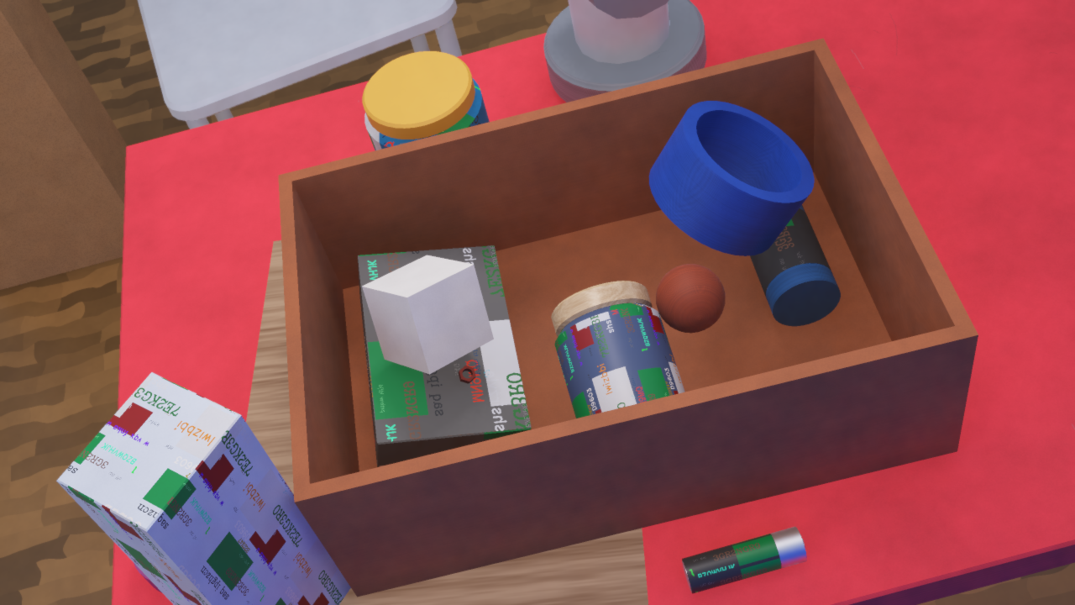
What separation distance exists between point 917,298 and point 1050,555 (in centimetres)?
16.6

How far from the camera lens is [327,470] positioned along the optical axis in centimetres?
71.8

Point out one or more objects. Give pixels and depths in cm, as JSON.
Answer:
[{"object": "battery", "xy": [744, 560], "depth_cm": 70.3}]

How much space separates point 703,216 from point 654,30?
0.833 ft

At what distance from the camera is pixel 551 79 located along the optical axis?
3.290 feet

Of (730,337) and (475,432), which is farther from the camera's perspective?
(730,337)

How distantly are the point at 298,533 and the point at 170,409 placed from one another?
115 mm

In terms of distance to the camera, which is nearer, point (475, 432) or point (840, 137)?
point (475, 432)

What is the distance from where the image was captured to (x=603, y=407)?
0.712m

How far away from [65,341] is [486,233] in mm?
1435

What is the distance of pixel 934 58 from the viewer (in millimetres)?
959

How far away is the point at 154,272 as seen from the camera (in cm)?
96.1

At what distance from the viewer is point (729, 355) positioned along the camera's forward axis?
32.03 inches

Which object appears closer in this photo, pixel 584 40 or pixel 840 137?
pixel 840 137

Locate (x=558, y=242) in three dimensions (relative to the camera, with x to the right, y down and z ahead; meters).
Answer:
(0.016, -0.045, 0.903)

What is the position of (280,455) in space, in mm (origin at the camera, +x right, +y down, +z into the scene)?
(-176, 104, 831)

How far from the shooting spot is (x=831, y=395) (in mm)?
672

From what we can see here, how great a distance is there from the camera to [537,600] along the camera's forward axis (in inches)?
28.79
